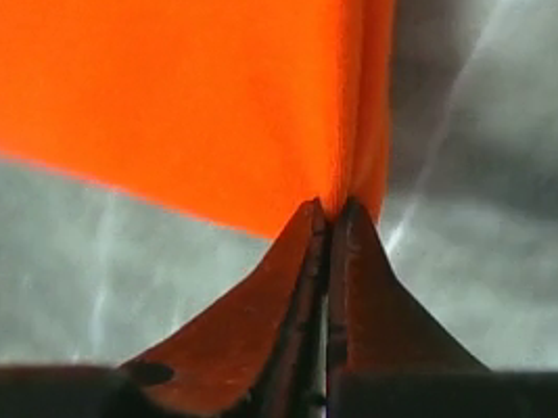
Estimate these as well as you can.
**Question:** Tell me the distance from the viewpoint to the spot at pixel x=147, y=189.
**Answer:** 199 millimeters

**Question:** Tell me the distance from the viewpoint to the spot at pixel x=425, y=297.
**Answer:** 178 millimeters

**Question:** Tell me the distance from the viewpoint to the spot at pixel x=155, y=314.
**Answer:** 266 millimeters

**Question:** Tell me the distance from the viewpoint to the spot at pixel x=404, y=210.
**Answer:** 165 millimeters

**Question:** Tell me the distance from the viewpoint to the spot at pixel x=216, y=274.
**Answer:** 227 millimeters

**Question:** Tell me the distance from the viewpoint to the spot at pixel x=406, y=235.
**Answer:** 169 millimeters

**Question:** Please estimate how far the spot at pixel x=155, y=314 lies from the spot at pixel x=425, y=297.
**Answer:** 113 millimeters

